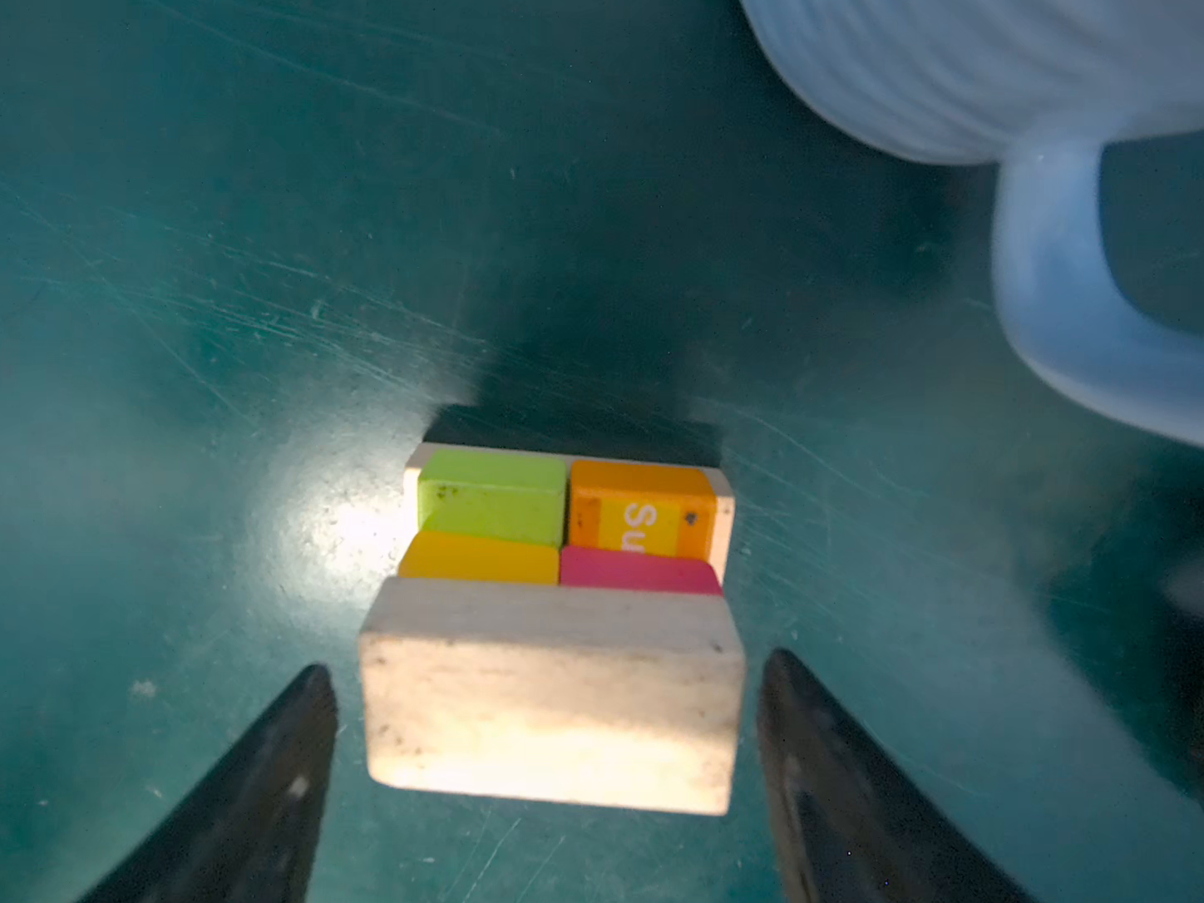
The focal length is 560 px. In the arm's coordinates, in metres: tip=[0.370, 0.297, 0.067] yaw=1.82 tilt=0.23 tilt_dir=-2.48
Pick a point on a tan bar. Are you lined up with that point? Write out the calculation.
Tan bar: pixel (552, 708)
Where the gripper would land: (524, 690)
Error right in the picture ≈ 0.005 m
Error up in the picture ≈ 0.003 m
Picture right, in the arm's axes = (cos(yaw), sin(yaw)) = (cos(1.82), sin(1.82)) = (-0.247, 0.969)
Picture up, in the arm's axes = (-sin(yaw), cos(yaw)) = (-0.969, -0.247)
Move = error right × picture right + error up × picture up = 0.005 × (-0.247, 0.969) + 0.003 × (-0.969, -0.247) = (-0.004, 0.004) m
Goal = tip + move = (0.370, 0.297) + (-0.004, 0.004) = (0.366, 0.301) m
Distance to move = √((-0.004)² + 0.004²) = 0.006 m
Lined up (within 0.02 m)? 0.006 < 0.02, so yes
